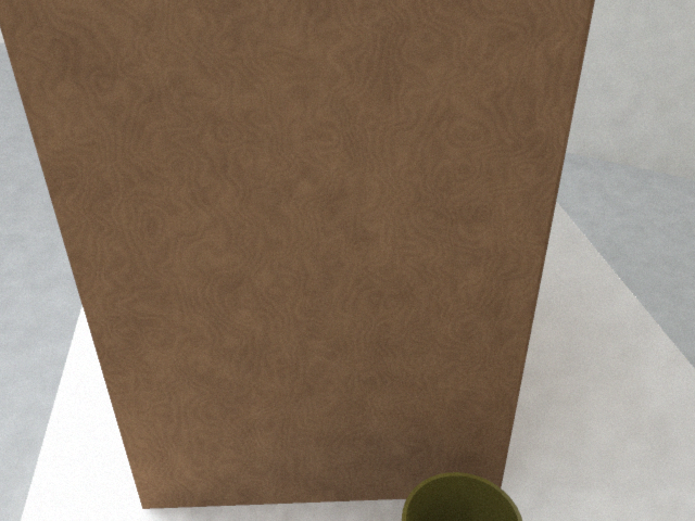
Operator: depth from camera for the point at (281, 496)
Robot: 56.4 centimetres
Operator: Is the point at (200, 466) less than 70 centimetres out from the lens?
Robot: yes
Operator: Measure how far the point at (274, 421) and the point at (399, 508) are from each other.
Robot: 14.1 centimetres
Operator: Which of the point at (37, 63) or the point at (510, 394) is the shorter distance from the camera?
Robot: the point at (37, 63)
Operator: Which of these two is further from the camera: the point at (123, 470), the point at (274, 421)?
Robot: the point at (123, 470)
